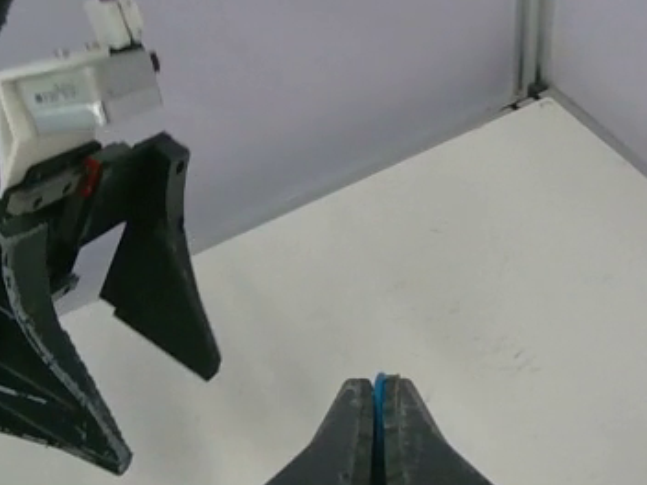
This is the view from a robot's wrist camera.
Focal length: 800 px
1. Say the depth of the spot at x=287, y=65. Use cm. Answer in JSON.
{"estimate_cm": 76.4}
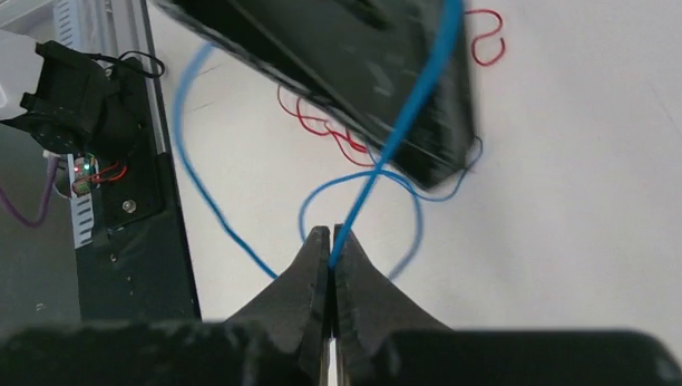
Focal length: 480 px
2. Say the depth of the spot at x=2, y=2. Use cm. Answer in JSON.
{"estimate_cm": 66.7}
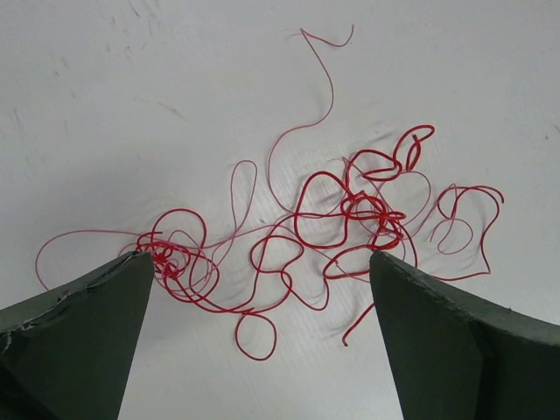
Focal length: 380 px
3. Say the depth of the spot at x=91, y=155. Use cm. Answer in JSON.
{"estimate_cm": 29.9}
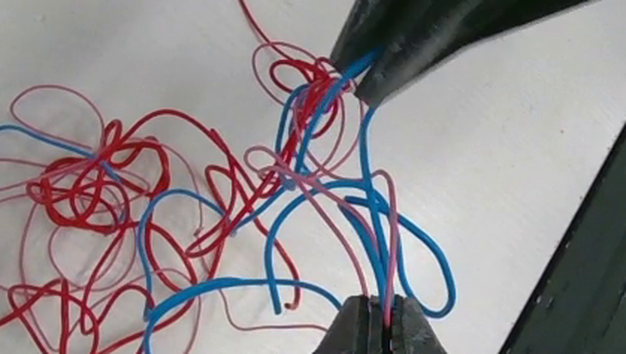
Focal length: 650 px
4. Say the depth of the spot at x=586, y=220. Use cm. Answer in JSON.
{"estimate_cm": 42.0}
